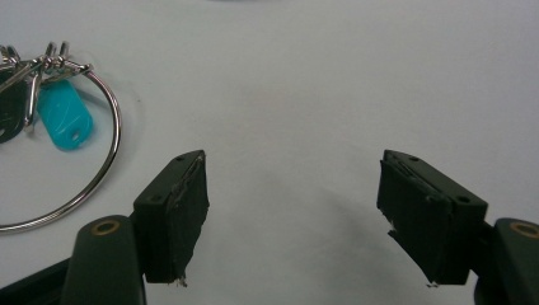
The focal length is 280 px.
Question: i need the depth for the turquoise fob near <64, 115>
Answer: Approx. 13.6 cm.

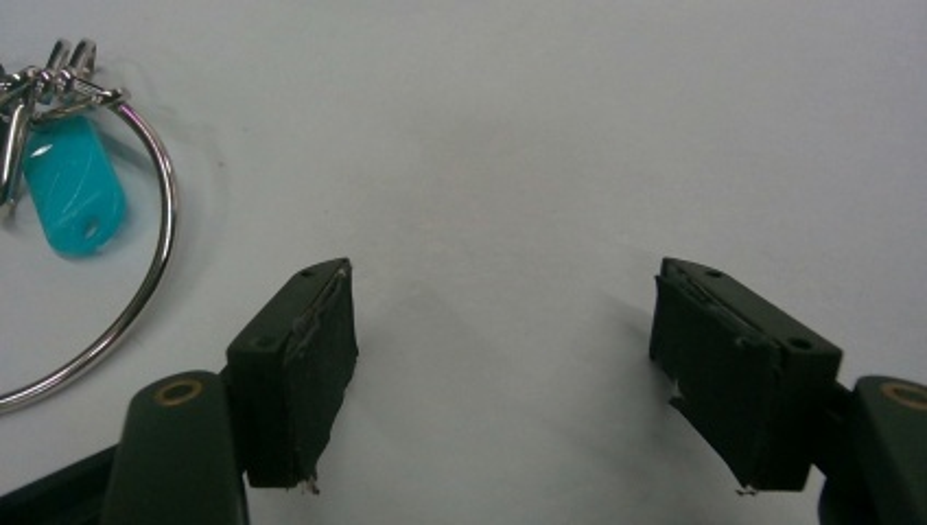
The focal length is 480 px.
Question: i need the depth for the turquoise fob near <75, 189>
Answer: Approx. 12.0 cm.

